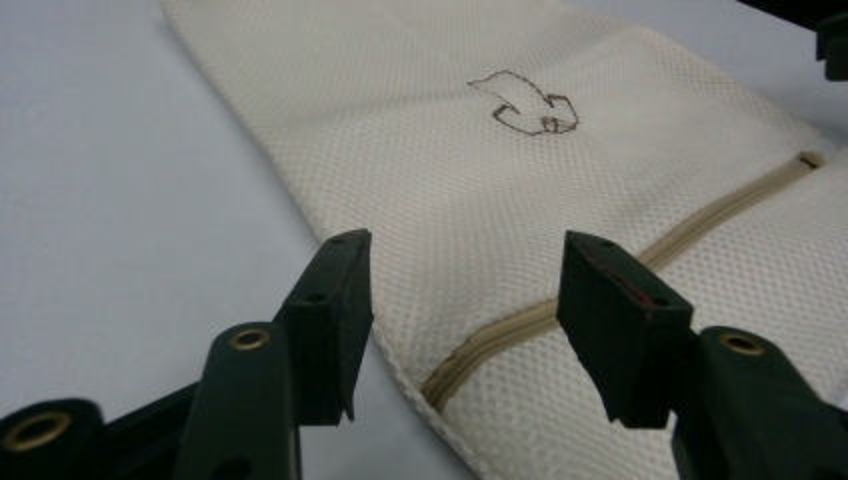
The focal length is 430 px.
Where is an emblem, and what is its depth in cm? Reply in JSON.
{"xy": [525, 103], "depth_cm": 26.0}
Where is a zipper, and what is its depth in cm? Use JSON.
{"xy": [531, 323], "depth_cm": 15.7}
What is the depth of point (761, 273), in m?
0.192
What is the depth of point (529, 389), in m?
0.131
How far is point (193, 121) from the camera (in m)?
0.212
